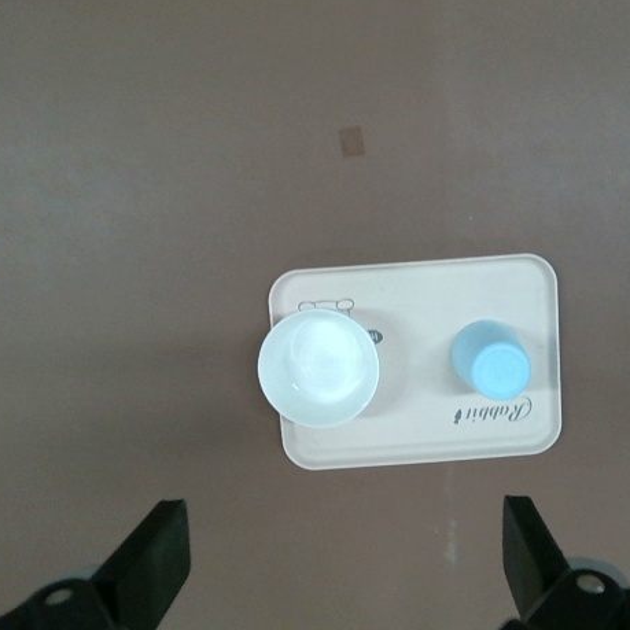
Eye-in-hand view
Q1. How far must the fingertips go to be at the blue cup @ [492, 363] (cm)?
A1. About 32.3 cm.

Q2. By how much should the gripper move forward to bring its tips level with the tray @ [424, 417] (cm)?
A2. About 41.3 cm.

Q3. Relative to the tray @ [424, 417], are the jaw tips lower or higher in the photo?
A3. Lower.

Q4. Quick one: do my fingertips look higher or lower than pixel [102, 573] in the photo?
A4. Higher.

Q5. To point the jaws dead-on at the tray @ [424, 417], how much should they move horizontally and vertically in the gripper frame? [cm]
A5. Right by 5.7 cm / down by 9.6 cm.

